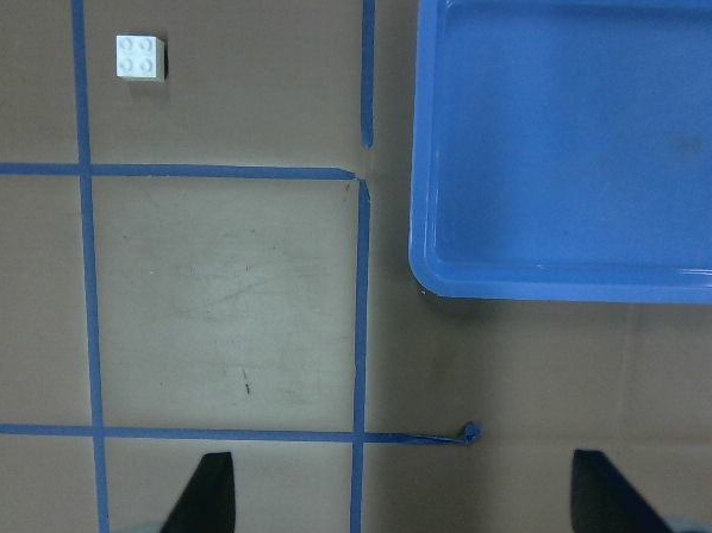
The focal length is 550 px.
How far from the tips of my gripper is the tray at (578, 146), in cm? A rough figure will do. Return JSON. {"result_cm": 38}
